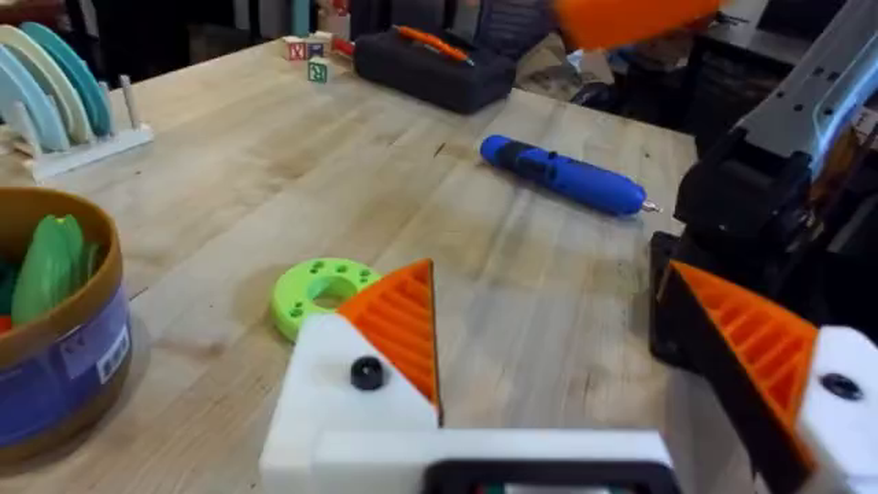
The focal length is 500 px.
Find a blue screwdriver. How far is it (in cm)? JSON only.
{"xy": [563, 173], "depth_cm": 59.2}
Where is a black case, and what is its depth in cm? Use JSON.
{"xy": [432, 62], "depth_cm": 76.5}
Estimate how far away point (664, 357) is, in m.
0.404
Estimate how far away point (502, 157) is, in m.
0.627
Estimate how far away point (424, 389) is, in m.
0.110
